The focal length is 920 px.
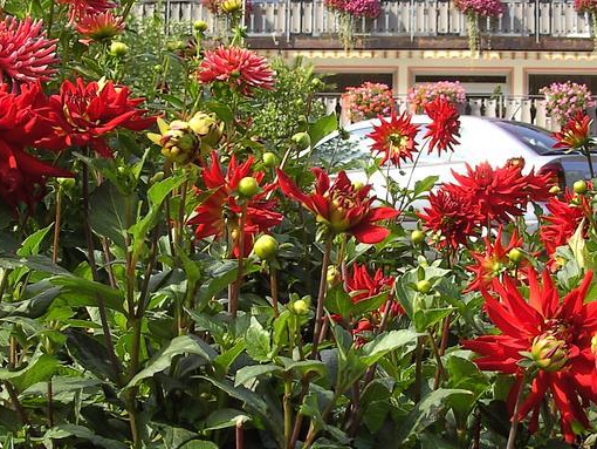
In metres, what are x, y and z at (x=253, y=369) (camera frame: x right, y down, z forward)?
(-0.04, 0.13, 0.83)

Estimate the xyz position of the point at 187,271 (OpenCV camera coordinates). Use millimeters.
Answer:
(-116, 49, 983)

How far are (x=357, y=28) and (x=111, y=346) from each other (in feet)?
56.4

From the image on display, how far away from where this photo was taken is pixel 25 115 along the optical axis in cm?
97

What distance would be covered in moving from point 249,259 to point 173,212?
0.36 ft

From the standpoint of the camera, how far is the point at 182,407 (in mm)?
1035

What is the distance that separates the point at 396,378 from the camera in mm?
1115

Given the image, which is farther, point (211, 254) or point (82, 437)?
point (211, 254)

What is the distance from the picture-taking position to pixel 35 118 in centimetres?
98

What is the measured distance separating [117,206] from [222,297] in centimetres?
34

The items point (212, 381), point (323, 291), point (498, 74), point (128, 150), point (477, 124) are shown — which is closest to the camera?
point (212, 381)

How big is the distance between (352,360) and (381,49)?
1713cm

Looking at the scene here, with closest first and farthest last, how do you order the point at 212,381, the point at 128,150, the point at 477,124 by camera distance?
1. the point at 212,381
2. the point at 128,150
3. the point at 477,124

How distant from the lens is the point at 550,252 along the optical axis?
5.43 ft

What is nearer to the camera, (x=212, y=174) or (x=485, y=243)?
(x=212, y=174)

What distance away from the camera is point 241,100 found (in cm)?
199

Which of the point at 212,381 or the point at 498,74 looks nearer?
the point at 212,381

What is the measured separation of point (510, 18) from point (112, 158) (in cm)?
1743

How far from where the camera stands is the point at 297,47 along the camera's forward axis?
17.7 meters

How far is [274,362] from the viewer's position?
0.90 meters

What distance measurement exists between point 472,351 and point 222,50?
1097 millimetres

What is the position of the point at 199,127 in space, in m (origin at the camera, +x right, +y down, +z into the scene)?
(-0.11, -0.11, 1.01)

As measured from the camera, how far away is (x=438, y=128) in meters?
2.42
